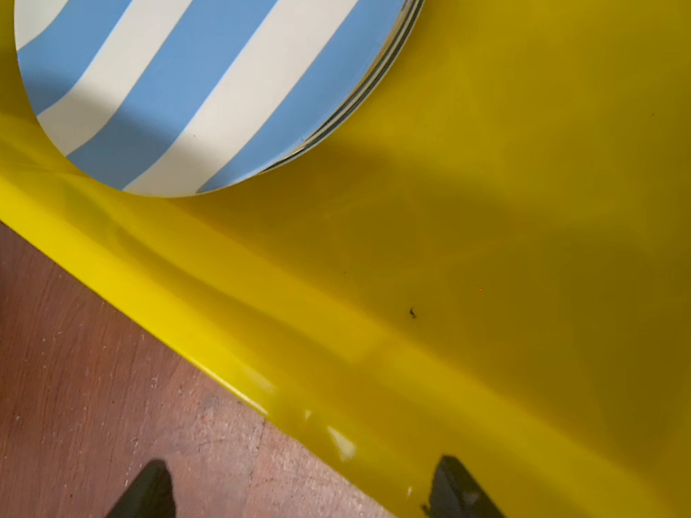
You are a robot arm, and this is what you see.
Input: Is the yellow plastic bin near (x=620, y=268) beyond where the jaws end up after a 5 cm advance along their pointing direction? Reply YES or NO.
Output: YES.
Input: Relative to the hand, does the yellow plastic bin fall on the left or right?
Output: Right.
